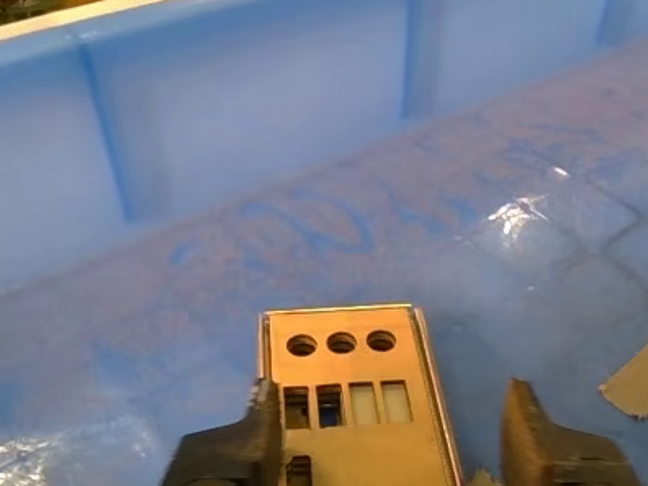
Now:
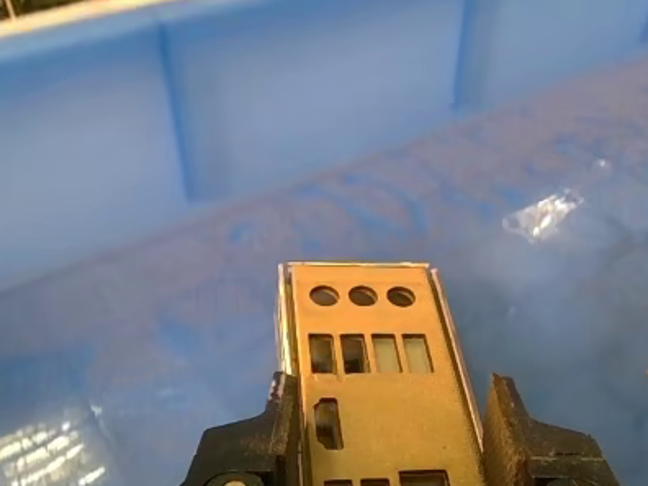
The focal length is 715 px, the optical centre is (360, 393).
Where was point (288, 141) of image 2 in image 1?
[230, 158]
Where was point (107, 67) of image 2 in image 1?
[29, 90]
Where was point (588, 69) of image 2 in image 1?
[542, 73]
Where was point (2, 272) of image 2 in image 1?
out of view
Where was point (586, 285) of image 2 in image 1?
[537, 299]
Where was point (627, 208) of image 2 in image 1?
[581, 216]
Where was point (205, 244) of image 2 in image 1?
[145, 268]
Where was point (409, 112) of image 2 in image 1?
[357, 123]
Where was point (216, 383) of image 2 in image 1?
[152, 416]
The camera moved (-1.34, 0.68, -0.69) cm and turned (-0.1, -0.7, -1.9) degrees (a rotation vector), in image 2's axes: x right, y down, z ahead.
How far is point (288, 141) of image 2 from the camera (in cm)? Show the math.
In image 1: (230, 158)
Lens distortion: small
Corrected for the turn = (230, 158) rotated by (0.1, 0.7, 1.9) degrees = (247, 153)
Parallax in x = 247 − 288 = -41 px
Pixels from centre = 247 − 360 = -113 px
Depth = (focal length × move right − pixels from centre × move ahead) / parallax = (715 × (-1.34) − (-113) × (-0.69)) / (-41) = (-958.1 − 77.97) / (-41) = -1036.07 / (-41) = 25.3 cm
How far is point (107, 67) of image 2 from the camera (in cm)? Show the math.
In image 1: (29, 90)
Lens distortion: small
Corrected for the turn = (29, 90) rotated by (0.1, 0.7, 1.9) degrees = (49, 80)
Parallax in x = 49 − 107 = -58 px
Pixels from centre = 49 − 360 = -311 px
Depth = (focal length × move right − pixels from centre × move ahead) / parallax = (715 × (-1.34) − (-311) × (-0.69)) / (-58) = (-958.1 − 214.59) / (-58) = -1172.69 / (-58) = 20.2 cm
